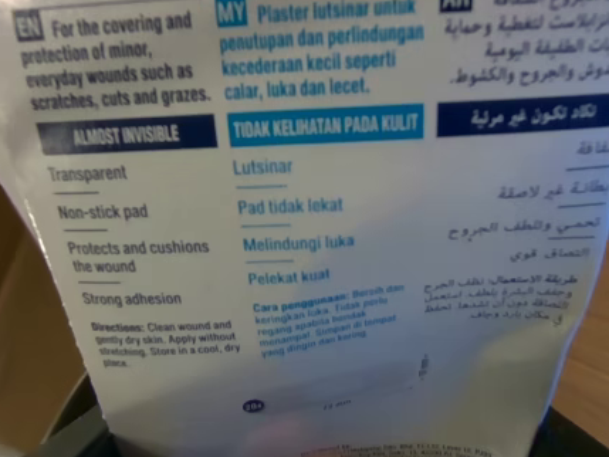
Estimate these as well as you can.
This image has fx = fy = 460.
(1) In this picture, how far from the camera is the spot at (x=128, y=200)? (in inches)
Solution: 2
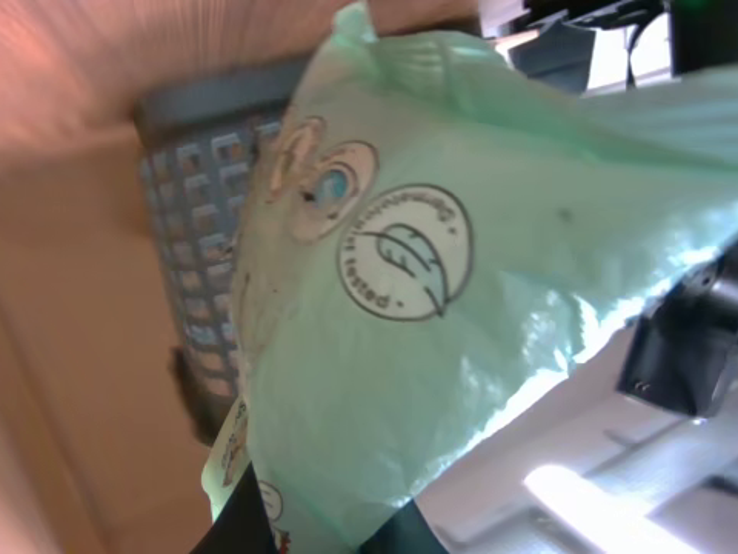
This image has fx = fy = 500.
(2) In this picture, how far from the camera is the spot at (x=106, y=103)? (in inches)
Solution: 14
